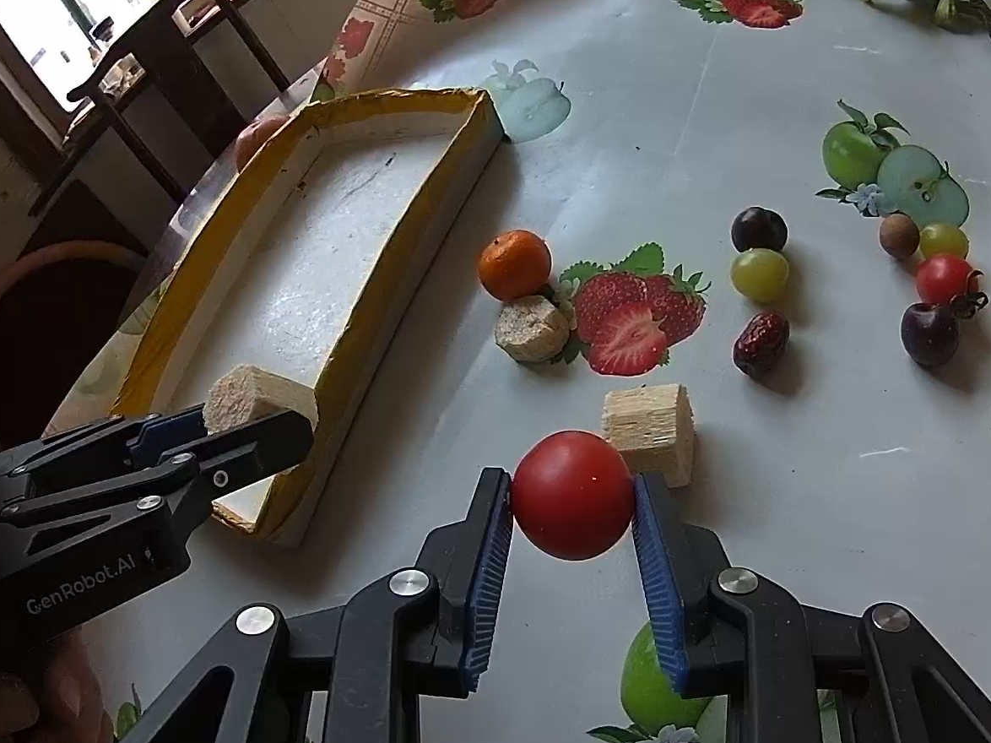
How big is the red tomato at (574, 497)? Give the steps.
Actual span: about 2.8 cm
Edges: (529, 451), (617, 540)
Span in the image = sqrt((617 - 529)^2 + (540 - 451)^2) = 125 px
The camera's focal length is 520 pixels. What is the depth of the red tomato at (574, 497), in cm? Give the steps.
Distance from the camera = focal length * actual span / span in the image = 520 * 2.8 / 125 = 11.6 cm
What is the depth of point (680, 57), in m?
0.301
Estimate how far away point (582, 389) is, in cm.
22.5
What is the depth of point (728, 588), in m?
0.073
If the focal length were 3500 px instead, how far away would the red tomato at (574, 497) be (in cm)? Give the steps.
Distance from the camera = focal length * actual span / span in the image = 3500 * 2.8 / 125 = 78.4 cm
